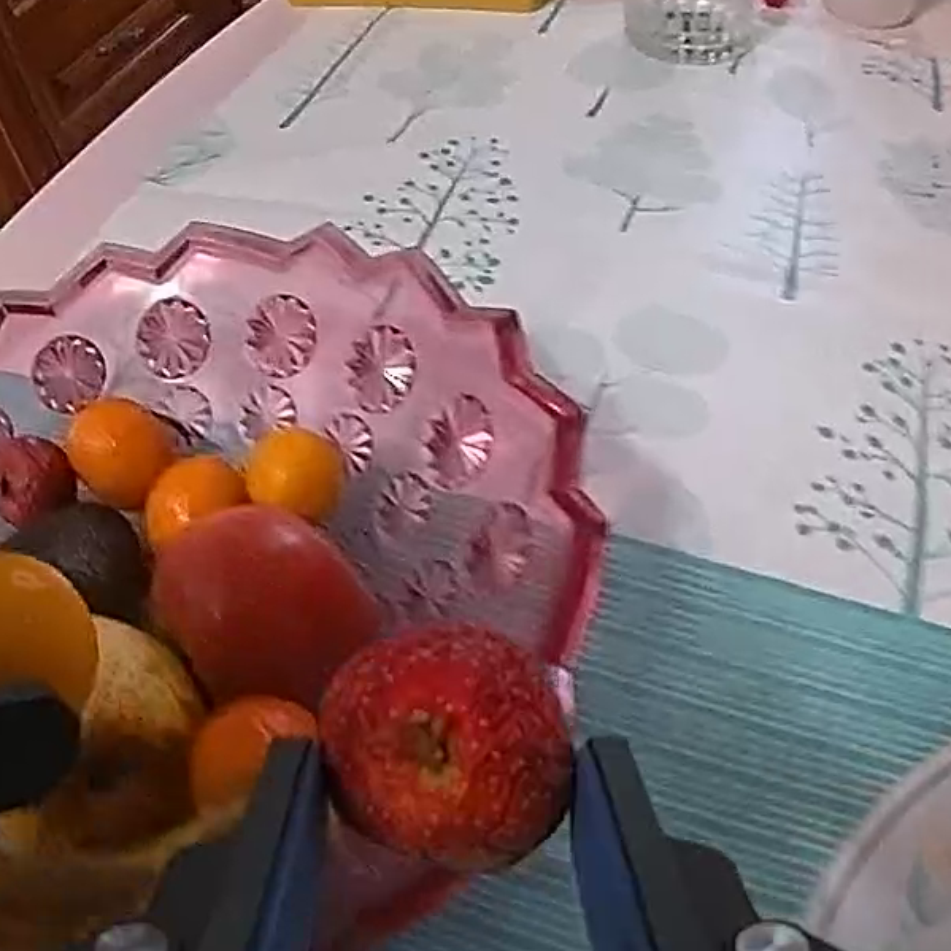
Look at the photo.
(1) teleop here, will the small red fruit at (438, 724) fit between the pads at 7 centimetres open? Answer yes or no.
Solution: Yes.
